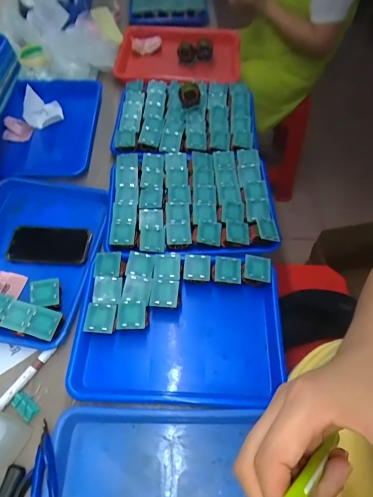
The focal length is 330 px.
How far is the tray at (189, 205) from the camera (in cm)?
66.3
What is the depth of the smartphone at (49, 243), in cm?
64.3
